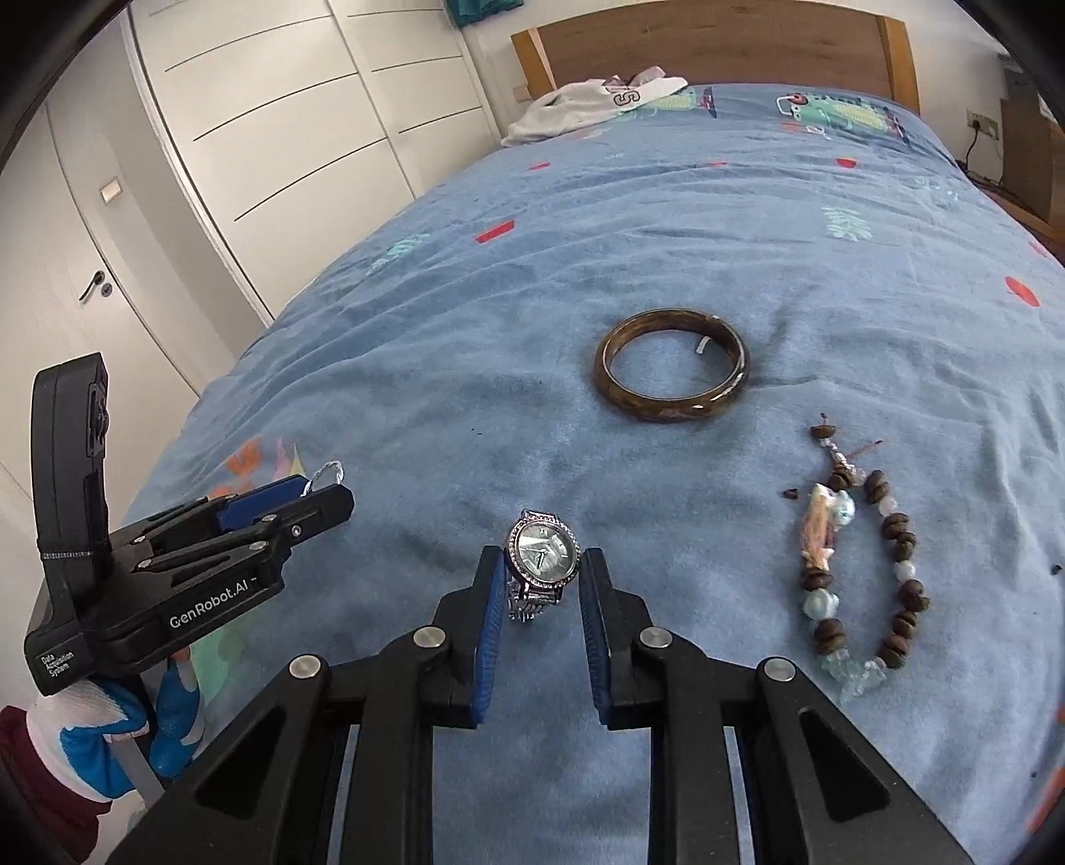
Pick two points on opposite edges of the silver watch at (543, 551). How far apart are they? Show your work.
Physical size ≈ 3.0 cm
Endpoints: (543, 512), (543, 610)
Size in pixels = 610 - 512 = 98 px
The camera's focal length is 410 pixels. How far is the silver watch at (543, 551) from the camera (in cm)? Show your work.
Distance from the camera = focal length × physical size / size in pixels = 410 × 3.0 / 98 = 12.6 cm
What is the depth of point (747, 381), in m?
0.168
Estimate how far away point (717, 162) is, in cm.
41.0
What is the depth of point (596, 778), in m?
0.097
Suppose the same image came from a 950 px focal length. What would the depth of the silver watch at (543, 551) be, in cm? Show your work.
Distance from the camera = focal length × physical size / size in pixels = 950 × 3.0 / 98 = 29.1 cm
